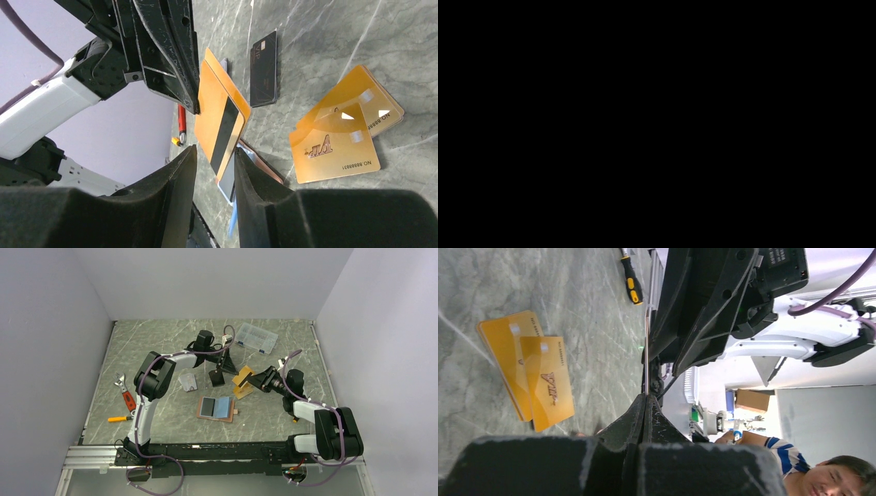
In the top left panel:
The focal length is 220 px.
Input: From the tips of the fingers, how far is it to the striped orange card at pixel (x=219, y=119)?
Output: 2.1 centimetres.
